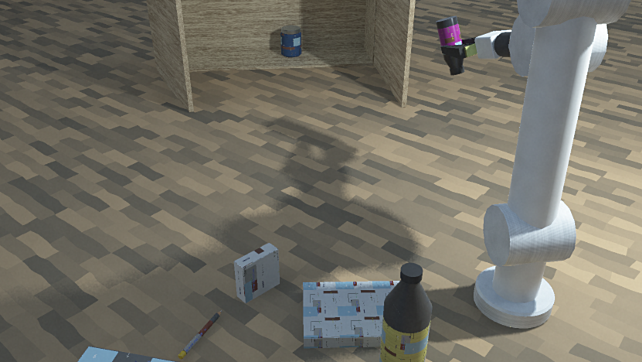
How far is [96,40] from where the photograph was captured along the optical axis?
7.620 ft

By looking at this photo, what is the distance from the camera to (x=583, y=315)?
3.359 ft

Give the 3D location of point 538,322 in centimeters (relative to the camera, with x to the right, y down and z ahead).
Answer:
(36.5, 23.7, 99.2)

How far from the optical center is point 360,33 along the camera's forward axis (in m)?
2.21

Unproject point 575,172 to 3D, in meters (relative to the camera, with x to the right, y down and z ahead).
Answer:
(0.625, -0.020, 1.446)

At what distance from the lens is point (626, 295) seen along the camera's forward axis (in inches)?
42.13

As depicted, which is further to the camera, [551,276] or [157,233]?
[157,233]

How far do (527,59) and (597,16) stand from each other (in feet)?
0.54

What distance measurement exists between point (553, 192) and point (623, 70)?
1405 mm

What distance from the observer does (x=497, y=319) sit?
100.1 cm

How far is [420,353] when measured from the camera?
0.84 m

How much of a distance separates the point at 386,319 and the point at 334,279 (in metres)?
0.28

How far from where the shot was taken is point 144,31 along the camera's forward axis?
242.9 cm

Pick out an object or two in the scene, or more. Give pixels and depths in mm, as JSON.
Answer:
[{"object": "box", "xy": [256, 272], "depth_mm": 1033}, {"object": "pen", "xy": [198, 336], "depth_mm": 967}, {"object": "bottle", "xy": [450, 39], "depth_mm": 1217}]

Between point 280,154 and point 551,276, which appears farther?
point 280,154

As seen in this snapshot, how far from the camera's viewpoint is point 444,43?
122.6 cm

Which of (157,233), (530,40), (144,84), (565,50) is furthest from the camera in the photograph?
(144,84)

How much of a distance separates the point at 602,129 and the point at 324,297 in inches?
41.71
